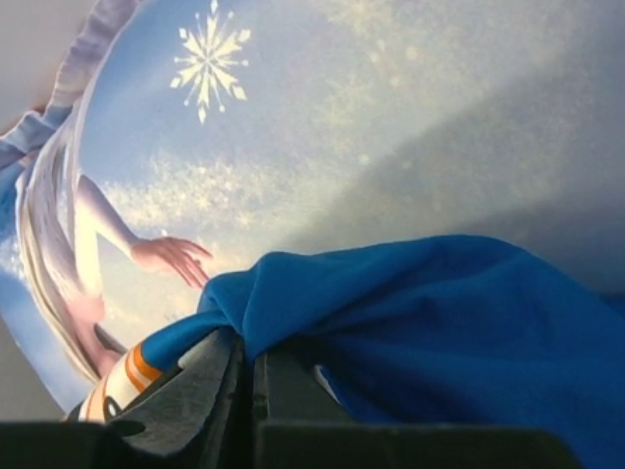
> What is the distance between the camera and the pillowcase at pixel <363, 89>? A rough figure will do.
6 inches.
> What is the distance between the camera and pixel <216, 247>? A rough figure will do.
8 inches.
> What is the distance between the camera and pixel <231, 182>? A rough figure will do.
7 inches.
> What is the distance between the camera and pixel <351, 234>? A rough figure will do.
7 inches.
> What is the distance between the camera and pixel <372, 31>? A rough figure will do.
6 inches.
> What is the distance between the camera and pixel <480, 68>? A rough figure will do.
6 inches.
